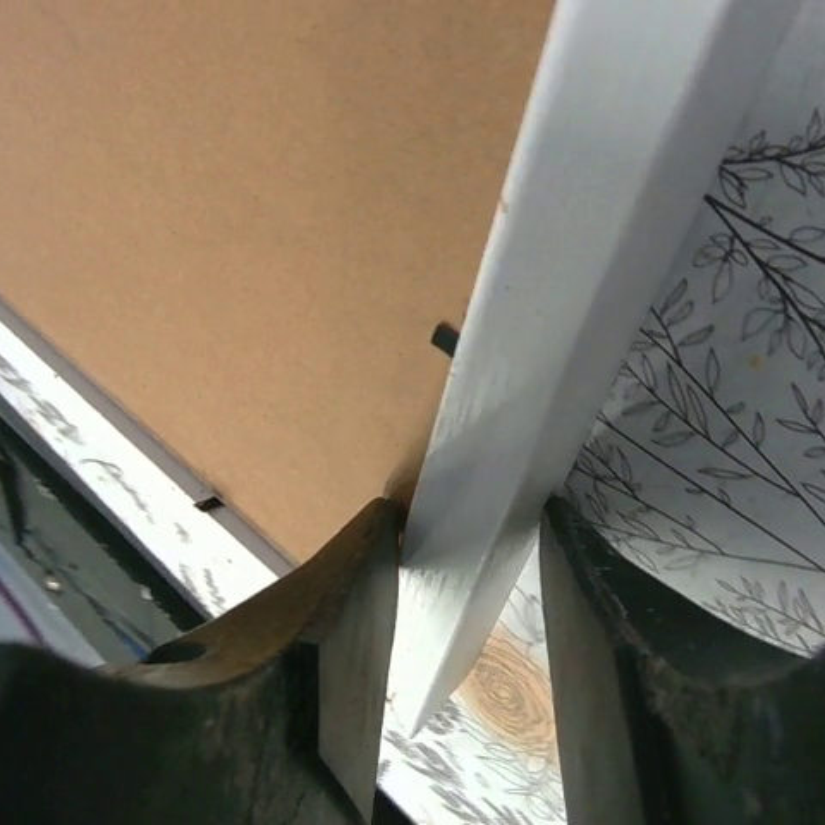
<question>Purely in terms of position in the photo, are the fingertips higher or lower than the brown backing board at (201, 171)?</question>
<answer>lower</answer>
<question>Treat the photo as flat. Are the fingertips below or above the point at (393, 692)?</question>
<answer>above</answer>
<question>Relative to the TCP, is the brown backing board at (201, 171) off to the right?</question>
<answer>no</answer>
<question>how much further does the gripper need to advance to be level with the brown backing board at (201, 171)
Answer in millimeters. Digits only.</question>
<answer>74</answer>
